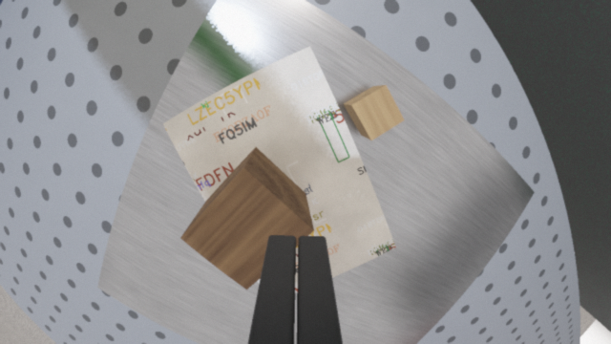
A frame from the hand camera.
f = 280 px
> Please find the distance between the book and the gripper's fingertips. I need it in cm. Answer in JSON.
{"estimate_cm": 11.0}
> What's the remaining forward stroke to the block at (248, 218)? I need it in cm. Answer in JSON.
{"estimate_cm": 4.6}
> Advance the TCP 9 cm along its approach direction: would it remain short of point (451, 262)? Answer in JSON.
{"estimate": true}
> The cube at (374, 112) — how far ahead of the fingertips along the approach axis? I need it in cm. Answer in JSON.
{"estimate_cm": 9.7}
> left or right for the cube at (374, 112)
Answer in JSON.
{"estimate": "right"}
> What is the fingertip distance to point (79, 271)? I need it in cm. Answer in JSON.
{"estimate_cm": 28.3}
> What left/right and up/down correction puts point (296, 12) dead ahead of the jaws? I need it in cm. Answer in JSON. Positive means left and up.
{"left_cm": 0.2, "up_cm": 11.7}
